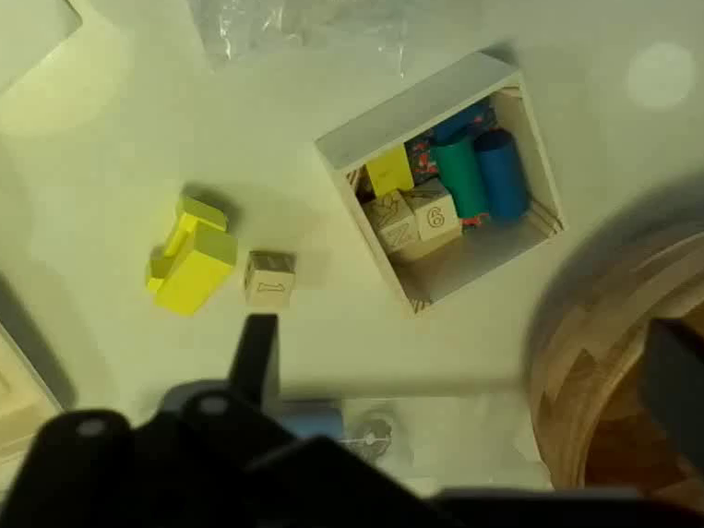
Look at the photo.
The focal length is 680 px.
Query: Work out how far the wooden cube at pixel (270, 280) is from the camera's viewpoint. [millimetres] Leave out the unit.
Result: 479
Query: Tell me the distance from the viewpoint to the spot at (376, 325). [millimetres] Leave out the unit.
Result: 558
Query: How far is the spot at (191, 192) to the wooden bowl at pixel (594, 342)? [millimetres] Leave out the unit.
Result: 291
Query: depth of the spot at (580, 147)
[millimetres] Leave out the unit.
Result: 529
